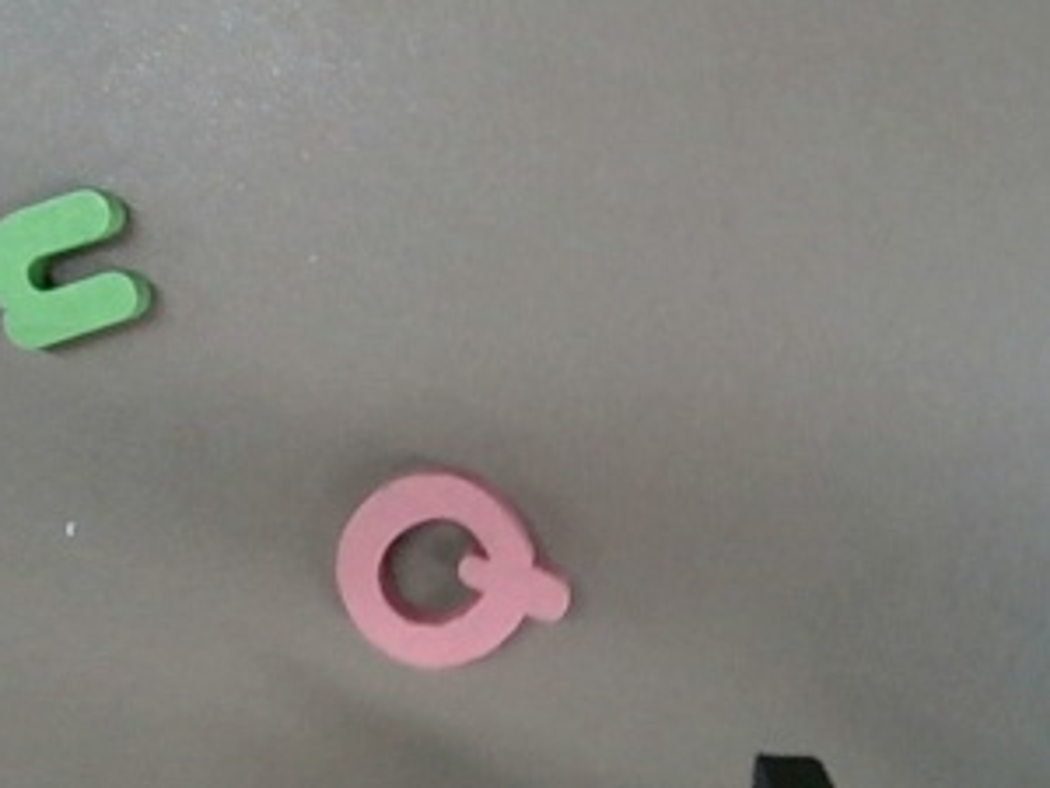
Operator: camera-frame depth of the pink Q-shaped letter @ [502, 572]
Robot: 22.5 cm
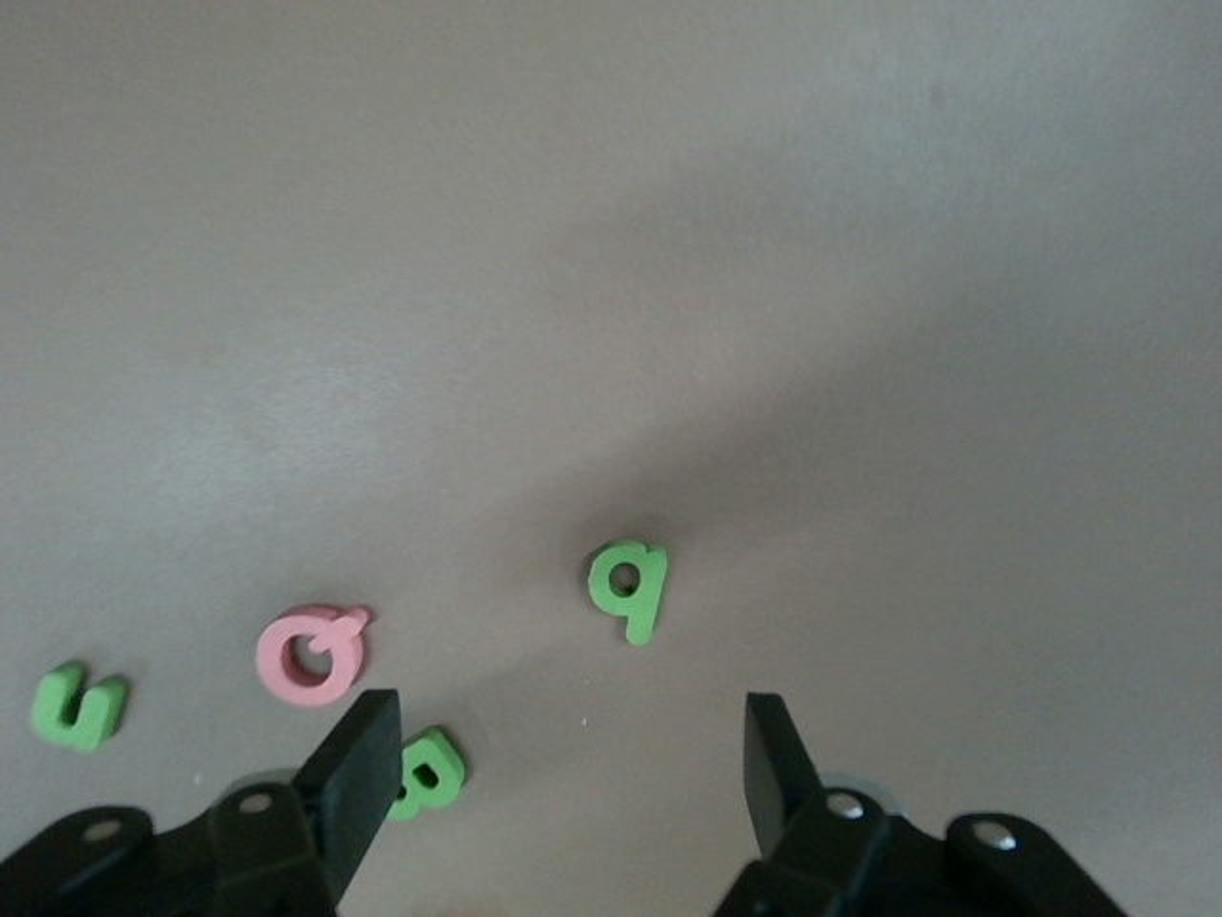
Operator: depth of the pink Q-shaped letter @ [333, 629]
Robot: 23.9 cm
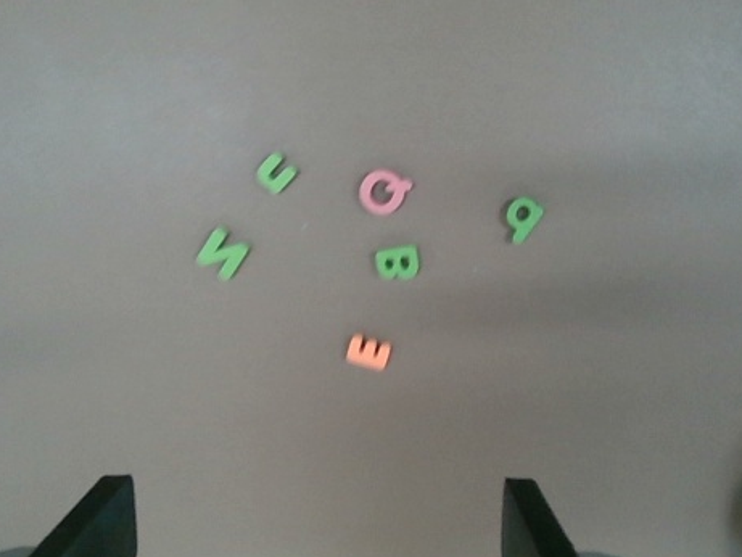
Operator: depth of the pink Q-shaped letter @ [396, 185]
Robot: 46.8 cm
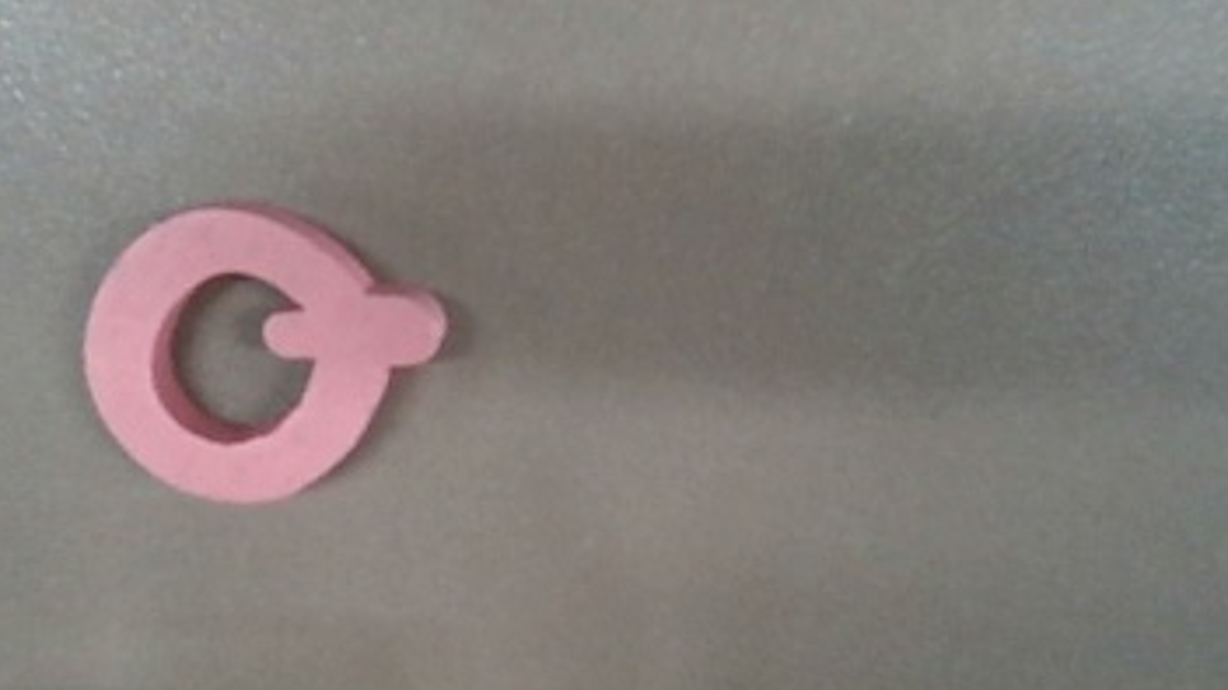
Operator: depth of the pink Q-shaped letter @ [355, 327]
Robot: 14.6 cm
